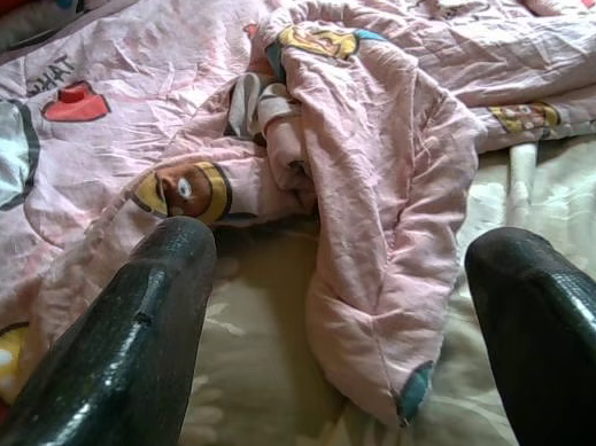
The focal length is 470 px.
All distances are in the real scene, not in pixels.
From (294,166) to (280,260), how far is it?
7.3 cm

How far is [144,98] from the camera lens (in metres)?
0.518

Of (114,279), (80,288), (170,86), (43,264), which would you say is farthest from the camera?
(170,86)

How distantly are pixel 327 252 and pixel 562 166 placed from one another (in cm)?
29.4

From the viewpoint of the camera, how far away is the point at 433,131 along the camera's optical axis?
0.351 meters

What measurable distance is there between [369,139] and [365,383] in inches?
6.93

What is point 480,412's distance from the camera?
0.286 metres

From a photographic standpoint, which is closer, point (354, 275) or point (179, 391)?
point (179, 391)

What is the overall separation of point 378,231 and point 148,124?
0.292 metres

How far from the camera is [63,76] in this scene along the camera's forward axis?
1.688 ft

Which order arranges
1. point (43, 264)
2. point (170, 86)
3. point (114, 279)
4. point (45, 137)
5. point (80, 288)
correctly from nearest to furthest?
point (114, 279)
point (80, 288)
point (43, 264)
point (45, 137)
point (170, 86)

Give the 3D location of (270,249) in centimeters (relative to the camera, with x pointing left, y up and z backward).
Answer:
(2.2, -2.1, -36.5)

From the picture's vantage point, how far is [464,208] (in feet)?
1.095

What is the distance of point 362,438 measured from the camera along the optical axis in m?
0.289

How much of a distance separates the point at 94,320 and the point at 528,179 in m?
0.439

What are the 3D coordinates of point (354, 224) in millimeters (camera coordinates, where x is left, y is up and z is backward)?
(-37, -1, -308)

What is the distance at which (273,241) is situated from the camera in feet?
1.209

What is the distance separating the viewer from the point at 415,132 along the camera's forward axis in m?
0.355

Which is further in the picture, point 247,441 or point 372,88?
point 372,88

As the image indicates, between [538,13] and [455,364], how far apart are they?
0.596 metres

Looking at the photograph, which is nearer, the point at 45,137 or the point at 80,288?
the point at 80,288

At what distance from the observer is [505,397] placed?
0.279 ft

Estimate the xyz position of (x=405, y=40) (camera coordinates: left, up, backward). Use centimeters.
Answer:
(-11.7, 19.8, -49.6)
